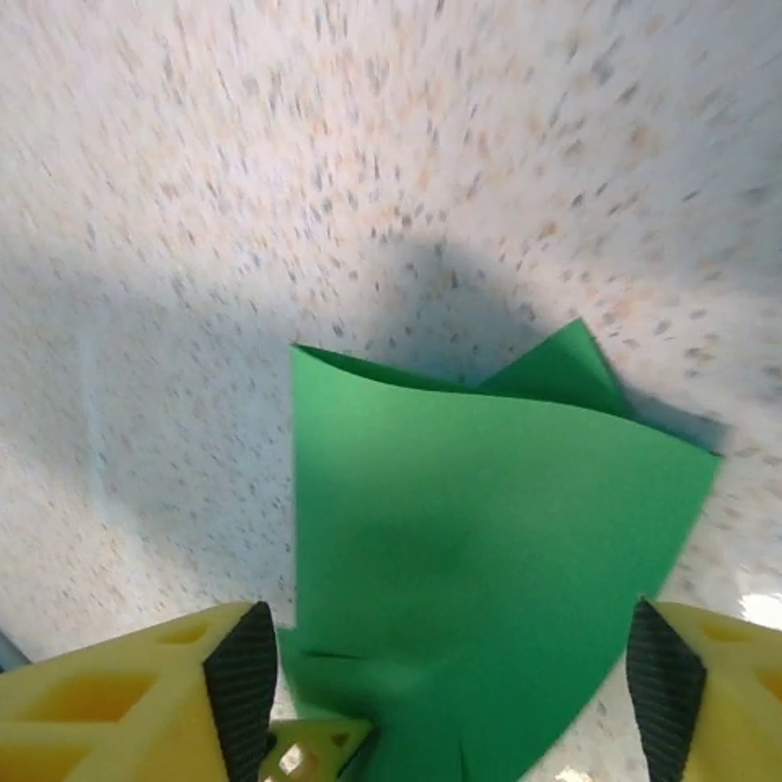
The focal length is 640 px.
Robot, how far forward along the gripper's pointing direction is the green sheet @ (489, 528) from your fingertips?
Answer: Along the gripper's pointing direction, the green sheet @ (489, 528) lies ahead of the fingertips by 6.0 centimeters.
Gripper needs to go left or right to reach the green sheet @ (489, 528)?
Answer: Relative to the end effector, the green sheet @ (489, 528) falls on the right.
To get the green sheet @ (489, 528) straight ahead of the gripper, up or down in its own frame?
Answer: For pointing at the green sheet @ (489, 528), the required vertical shift in the gripper's frame is down.
